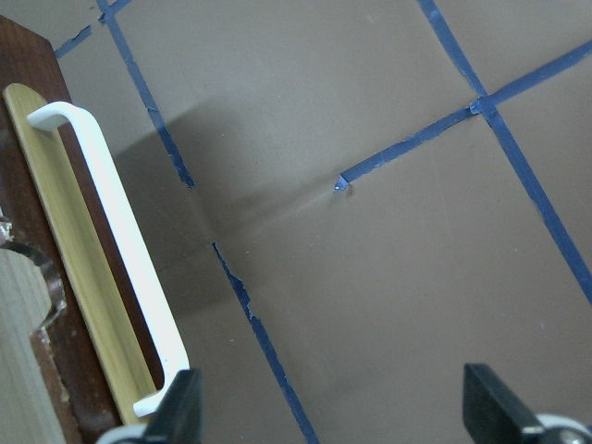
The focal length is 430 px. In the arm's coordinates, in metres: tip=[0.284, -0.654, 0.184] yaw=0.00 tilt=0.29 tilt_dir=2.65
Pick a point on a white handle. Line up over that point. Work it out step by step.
White handle: at (54, 115)
Spot straight below the gripper: (374, 305)
Error right in the picture ~ -0.150 m
Error up in the picture ~ 0.121 m
Picture right, in the arm's axes = (cos(yaw), sin(yaw)) = (cos(0.00), sin(0.00)) = (1.000, 0.000)
Picture up, in the arm's axes = (-sin(yaw), cos(yaw)) = (0.000, 1.000)
Move = error right * picture right + error up * picture up = -0.150 * (1.000, 0.000) + 0.121 * (0.000, 1.000) = (-0.150, 0.121) m
Goal = tip + move = (0.284, -0.654) + (-0.150, 0.121) = (0.134, -0.533) m
Distance to move = sqrt((-0.150)**2 + 0.121**2) = 0.193 m
Lined up before the move (within 0.02 m)? 0.193 >= 0.02, so no
